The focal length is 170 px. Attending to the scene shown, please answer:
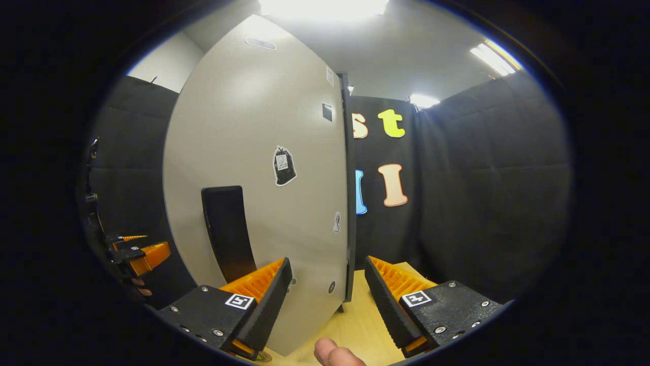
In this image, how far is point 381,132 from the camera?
1085 mm

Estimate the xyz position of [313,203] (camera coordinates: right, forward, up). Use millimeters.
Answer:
(-19, 252, -29)

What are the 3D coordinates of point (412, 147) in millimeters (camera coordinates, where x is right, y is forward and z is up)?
(648, 1063, 332)

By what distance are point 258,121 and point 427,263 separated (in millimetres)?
1295

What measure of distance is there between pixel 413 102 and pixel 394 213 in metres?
1.152

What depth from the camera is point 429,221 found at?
920mm

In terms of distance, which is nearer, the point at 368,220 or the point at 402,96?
the point at 368,220

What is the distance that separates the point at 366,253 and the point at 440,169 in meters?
0.789

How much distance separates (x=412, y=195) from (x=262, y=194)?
1.077m

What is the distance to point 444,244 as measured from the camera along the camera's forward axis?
0.773m

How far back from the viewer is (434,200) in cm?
90.3

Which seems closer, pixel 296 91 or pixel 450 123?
pixel 296 91

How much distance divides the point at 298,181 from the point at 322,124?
0.146 m

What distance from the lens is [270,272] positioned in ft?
0.377

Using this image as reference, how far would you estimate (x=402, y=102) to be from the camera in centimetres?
116.0

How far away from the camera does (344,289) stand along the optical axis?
1.269 ft

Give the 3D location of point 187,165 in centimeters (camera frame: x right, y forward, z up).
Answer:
(-10.0, 8.5, 1.7)

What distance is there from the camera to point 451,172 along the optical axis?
2.614ft

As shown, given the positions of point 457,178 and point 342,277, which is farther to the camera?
point 457,178

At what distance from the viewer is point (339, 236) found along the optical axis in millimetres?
352

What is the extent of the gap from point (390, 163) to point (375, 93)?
815 millimetres

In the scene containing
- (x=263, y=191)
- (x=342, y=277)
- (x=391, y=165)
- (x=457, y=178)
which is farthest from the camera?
(x=391, y=165)

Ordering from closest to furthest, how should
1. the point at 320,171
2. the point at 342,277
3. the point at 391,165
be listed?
the point at 320,171
the point at 342,277
the point at 391,165
